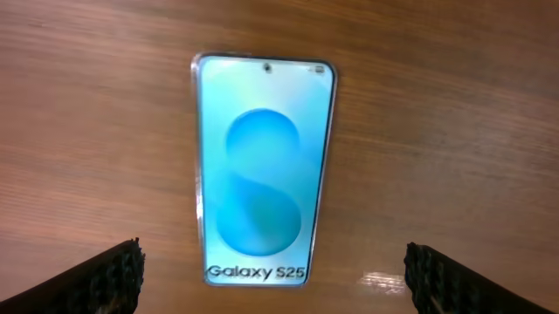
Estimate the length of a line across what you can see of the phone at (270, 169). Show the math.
Actual size ≈ 7.3 cm
Opposite edges: (198, 168), (323, 171)
Size in pixels = √((323 − 198)² + (171 − 168)²) = 125 px
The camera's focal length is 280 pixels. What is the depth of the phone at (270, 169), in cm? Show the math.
Depth = focal length × actual size ÷ size in pixels = 280 × 7.3 ÷ 125 = 16.4 cm
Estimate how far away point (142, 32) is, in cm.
14.1
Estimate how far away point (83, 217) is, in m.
0.17
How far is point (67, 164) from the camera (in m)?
0.16
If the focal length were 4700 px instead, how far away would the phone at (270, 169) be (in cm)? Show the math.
Depth = focal length × actual size ÷ size in pixels = 4700 × 7.3 ÷ 125 = 274.5 cm
